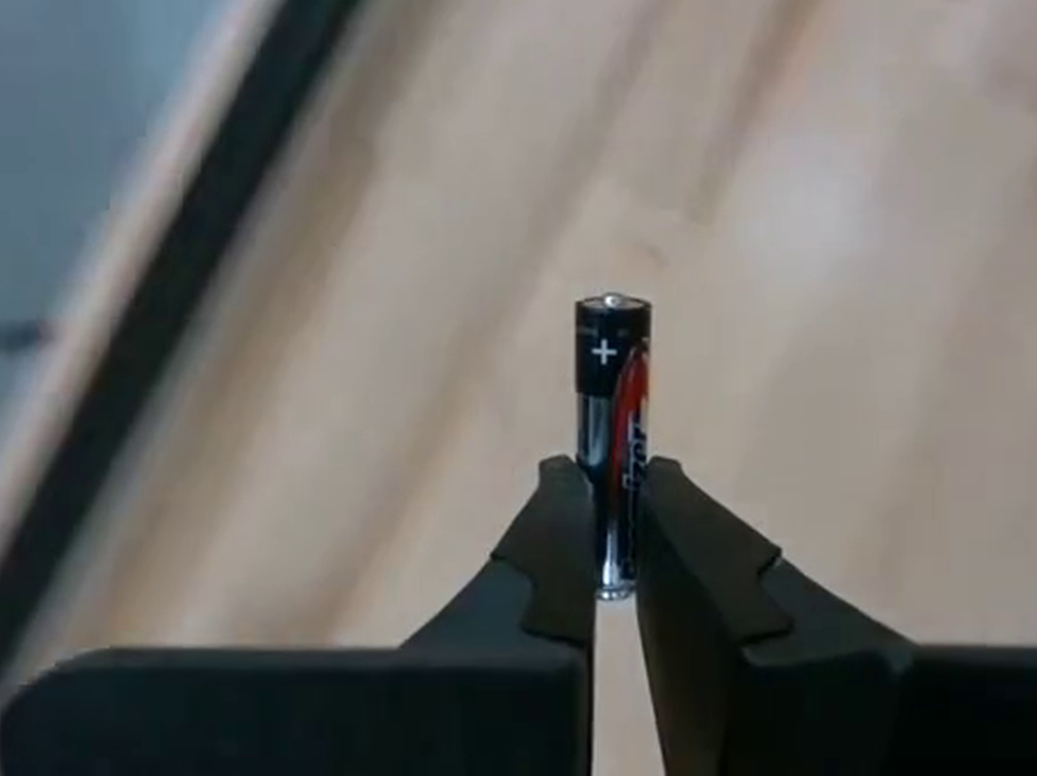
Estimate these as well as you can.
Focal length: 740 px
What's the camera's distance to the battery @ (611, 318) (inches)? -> Somewhere near 3.7 inches.
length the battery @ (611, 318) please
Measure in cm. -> around 4.0 centimetres
